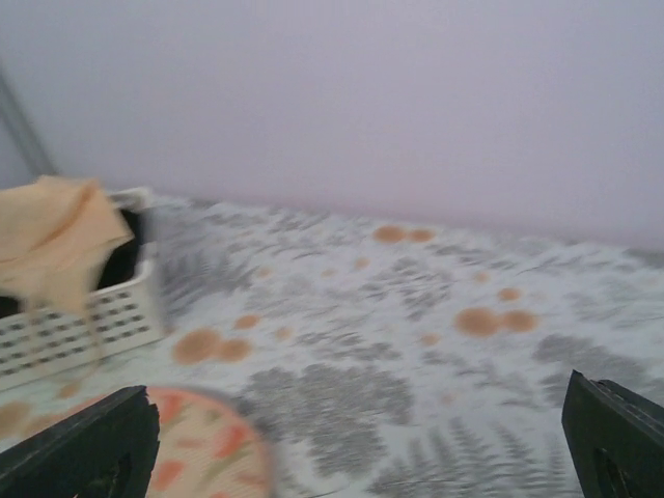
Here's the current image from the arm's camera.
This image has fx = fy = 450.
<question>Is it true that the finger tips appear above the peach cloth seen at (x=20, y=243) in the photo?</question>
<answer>No.</answer>
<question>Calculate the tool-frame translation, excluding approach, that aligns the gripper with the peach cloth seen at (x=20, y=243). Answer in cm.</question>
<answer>Move 31.9 centimeters to the left and 9.2 centimeters down.</answer>
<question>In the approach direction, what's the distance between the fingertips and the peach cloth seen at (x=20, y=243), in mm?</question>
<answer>I'd say 286 millimeters.</answer>
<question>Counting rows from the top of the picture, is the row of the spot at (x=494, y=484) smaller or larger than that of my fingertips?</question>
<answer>The row number is larger for the spot at (x=494, y=484).</answer>
